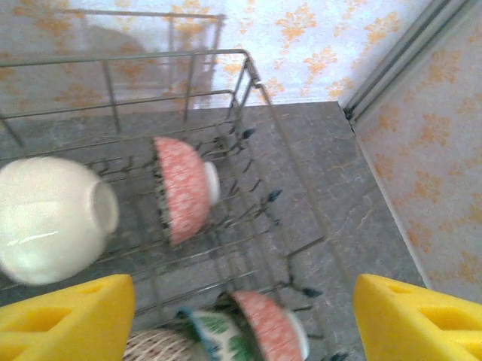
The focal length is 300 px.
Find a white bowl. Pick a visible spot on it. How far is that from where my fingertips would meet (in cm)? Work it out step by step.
Where the fingertips would meet: pixel (245, 288), depth ~ 9.3 cm
White bowl: pixel (59, 210), depth ~ 22.9 cm
Forward = object depth - fingertip depth = 22.9 - 9.3 = 13.6 cm
Right of the fingertips ~ -14.6 cm
Down from the fingertips ~ -0.9 cm
Total distance = sqrt(forward**2 + right**2 + down**2) = sqrt(13.6**2 + (-14.6)**2 + (-0.9)**2) = 20.0 cm
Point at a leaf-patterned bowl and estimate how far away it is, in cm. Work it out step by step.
Pixel: (221, 338)
Edges: (202, 345), (233, 322)
Span in pixels = sqrt((233 - 202)**2 + (345 - 322)**2) = 39 px
Physical span ~ 3.0 cm
Depth = focal length * physical span / span in pixels = 300 * 3.0 / 39 = 23.1 cm
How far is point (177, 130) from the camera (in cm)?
45.7
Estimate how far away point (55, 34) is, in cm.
31.6
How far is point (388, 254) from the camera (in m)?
0.451
